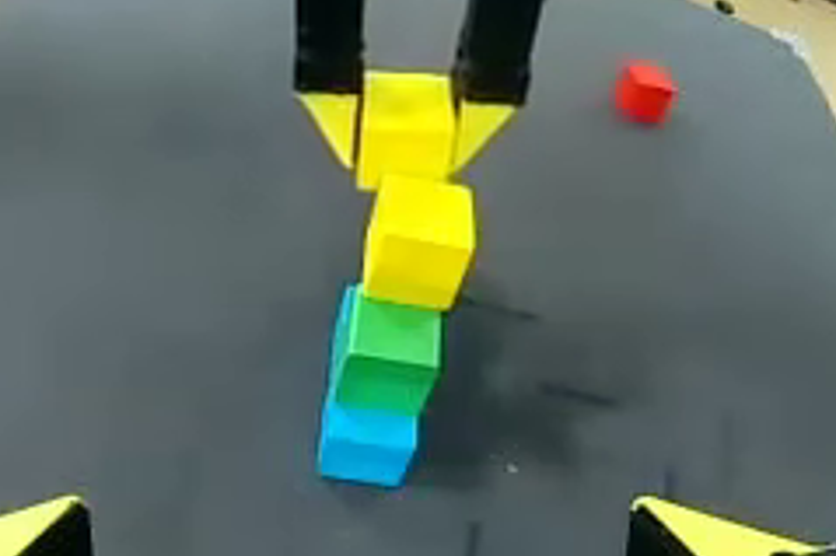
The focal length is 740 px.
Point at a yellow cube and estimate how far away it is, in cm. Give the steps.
Pixel: (421, 222)
Opposite edges: (411, 301), (430, 184)
Apparent size = sqrt((430 - 411)^2 + (301 - 184)^2) = 119 px
Physical size ≈ 3.9 cm
Distance = focal length * physical size / apparent size = 740 * 3.9 / 119 = 24.3 cm
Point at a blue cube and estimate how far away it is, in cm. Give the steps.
Pixel: (369, 449)
Opposite edges: (321, 435), (414, 454)
Apparent size = sqrt((414 - 321)^2 + (454 - 435)^2) = 95 px
Physical size ≈ 3.2 cm
Distance = focal length * physical size / apparent size = 740 * 3.2 / 95 = 24.9 cm
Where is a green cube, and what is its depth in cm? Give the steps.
Pixel: (383, 344)
Opposite edges: (375, 410), (396, 307)
Apparent size = sqrt((396 - 375)^2 + (410 - 307)^2) = 105 px
Physical size ≈ 3.5 cm
Distance = focal length * physical size / apparent size = 740 * 3.5 / 105 = 24.7 cm
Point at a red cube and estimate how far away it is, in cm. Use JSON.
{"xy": [648, 92], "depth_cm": 46.5}
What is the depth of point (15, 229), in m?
0.31
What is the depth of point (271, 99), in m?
0.42
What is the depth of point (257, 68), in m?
0.44
